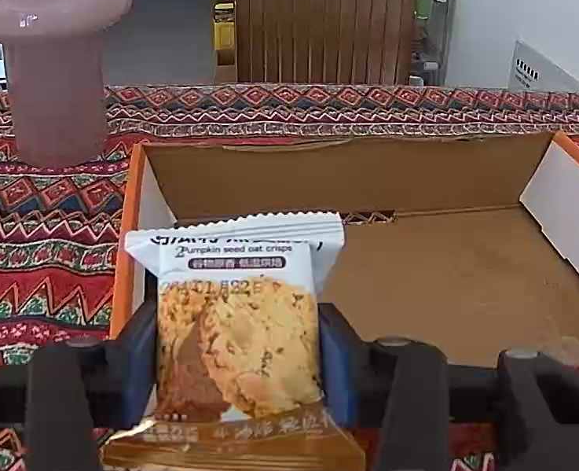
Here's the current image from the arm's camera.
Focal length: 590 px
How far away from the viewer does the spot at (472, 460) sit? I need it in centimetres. 26
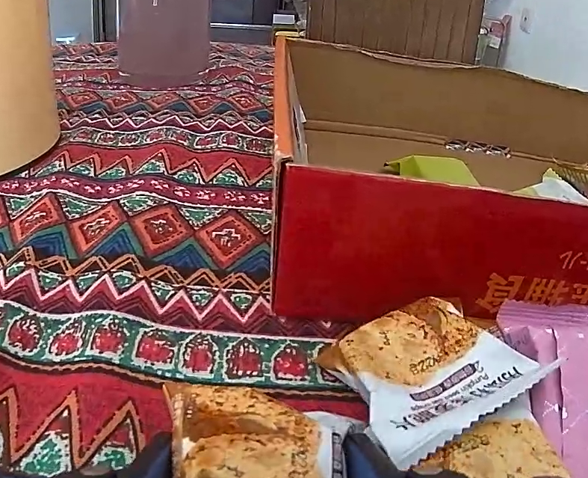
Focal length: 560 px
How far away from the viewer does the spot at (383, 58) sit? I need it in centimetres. 39
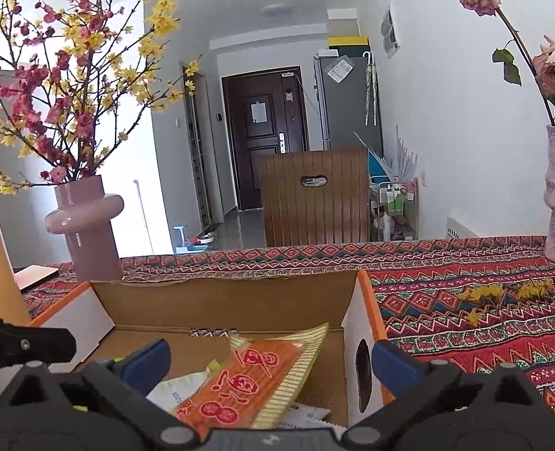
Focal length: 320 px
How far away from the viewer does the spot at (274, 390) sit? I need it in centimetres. 19
